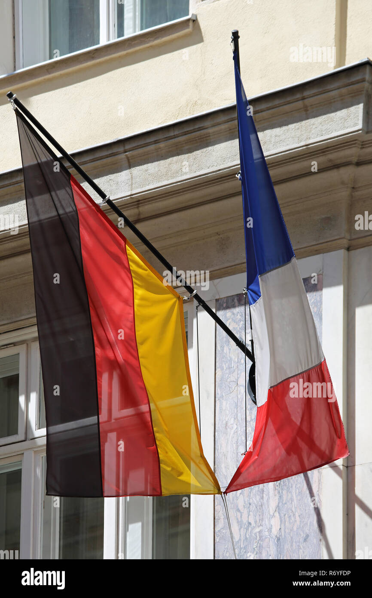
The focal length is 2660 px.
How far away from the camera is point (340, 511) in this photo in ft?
53.1

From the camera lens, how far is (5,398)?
66.8ft

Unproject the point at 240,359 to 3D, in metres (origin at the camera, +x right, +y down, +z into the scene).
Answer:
(0.36, 0.40, 17.87)

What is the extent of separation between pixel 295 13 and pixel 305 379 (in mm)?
4080

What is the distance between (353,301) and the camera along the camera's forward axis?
17251 mm

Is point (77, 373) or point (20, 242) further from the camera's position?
point (20, 242)

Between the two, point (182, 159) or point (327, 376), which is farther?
point (182, 159)

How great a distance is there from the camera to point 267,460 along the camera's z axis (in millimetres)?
14815

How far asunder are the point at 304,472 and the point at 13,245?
18.0 feet

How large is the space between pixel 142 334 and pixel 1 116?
5763mm

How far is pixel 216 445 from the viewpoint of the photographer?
17608 mm

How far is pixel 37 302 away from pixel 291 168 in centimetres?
269

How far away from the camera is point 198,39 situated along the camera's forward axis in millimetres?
19221

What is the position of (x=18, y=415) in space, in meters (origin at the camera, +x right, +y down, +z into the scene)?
(-1.25, 0.87, 19.86)

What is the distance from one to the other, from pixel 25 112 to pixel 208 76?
3.09 metres

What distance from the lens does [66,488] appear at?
583 inches

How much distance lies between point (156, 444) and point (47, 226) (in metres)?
1.65

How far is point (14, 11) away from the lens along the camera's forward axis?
21.5m

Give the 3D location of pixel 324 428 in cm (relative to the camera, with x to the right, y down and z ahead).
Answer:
(78, 73, 1498)

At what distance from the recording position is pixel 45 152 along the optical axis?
16336 millimetres
